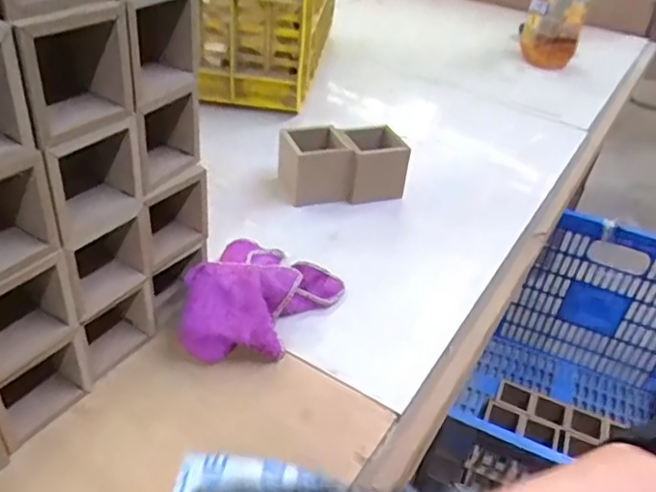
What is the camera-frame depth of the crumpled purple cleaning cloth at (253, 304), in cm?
44.9
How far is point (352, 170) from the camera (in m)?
0.583
